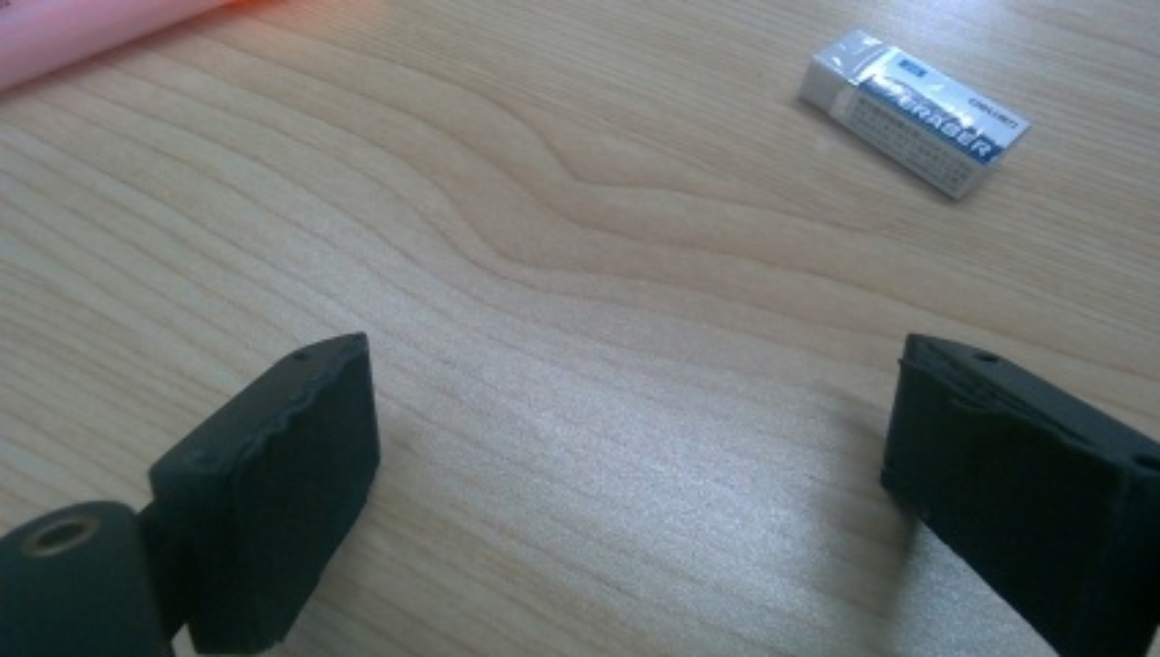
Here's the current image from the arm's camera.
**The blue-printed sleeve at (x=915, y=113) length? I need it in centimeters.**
4.3 cm

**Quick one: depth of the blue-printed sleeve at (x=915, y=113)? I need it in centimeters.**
12.2 cm

